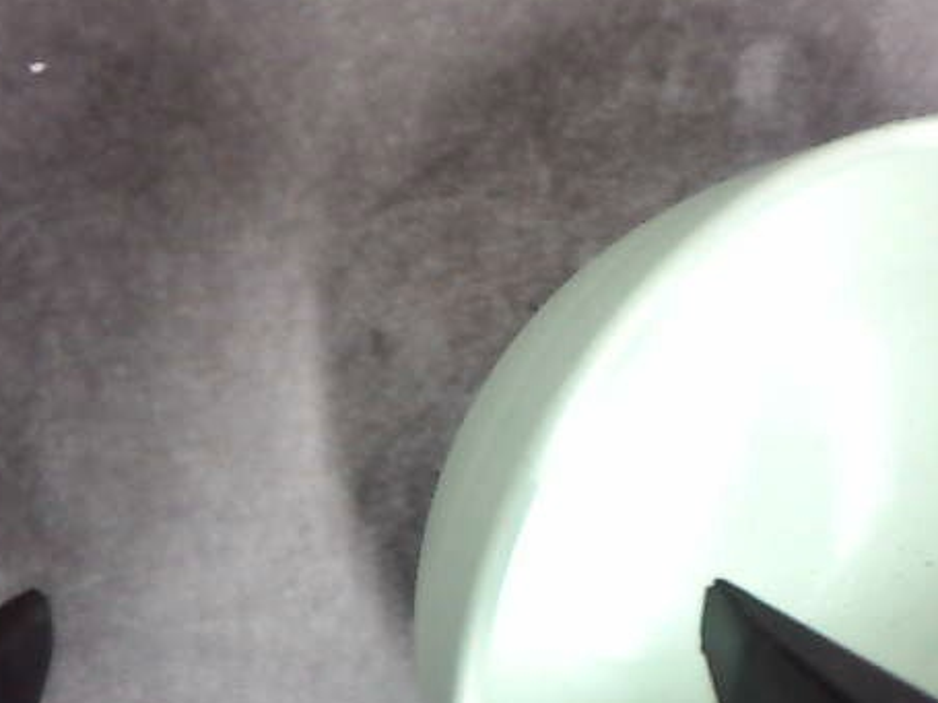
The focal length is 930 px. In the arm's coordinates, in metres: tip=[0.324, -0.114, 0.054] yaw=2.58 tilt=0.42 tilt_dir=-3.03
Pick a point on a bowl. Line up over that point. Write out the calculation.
Bowl: at (769, 396)
Going straight down, the gripper lands at: (388, 610)
Gap right in the image ≈ 0.085 m
Gap up in the image ≈ 0.022 m
Image right, in the arm's axes = (cos(yaw), sin(yaw)) = (cos(2.58), sin(2.58)) = (-0.846, 0.533)
Image up, in the arm's axes = (-sin(yaw), cos(yaw)) = (-0.533, -0.846)
Move = gap right × image right + gap up × image up = 0.085 × (-0.846, 0.533) + 0.022 × (-0.533, -0.846) = (-0.084, 0.027) m
Target = tip + move = (0.324, -0.114) + (-0.084, 0.027) = (0.240, -0.087) m
Length of the move = √((-0.084)² + 0.027²) = 0.088 m
Already lined up (within 0.02 m)? 0.088 ≥ 0.02, so no
